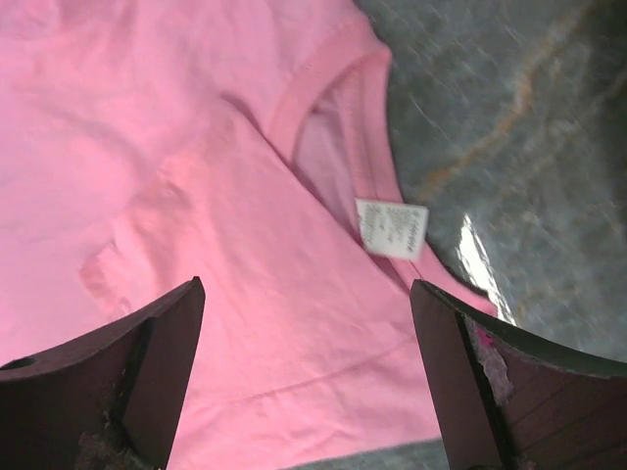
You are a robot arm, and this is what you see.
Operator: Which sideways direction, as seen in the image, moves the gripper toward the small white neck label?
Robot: right
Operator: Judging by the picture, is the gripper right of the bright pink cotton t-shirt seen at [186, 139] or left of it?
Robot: right
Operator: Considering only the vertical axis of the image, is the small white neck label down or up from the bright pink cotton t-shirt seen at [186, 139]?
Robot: down
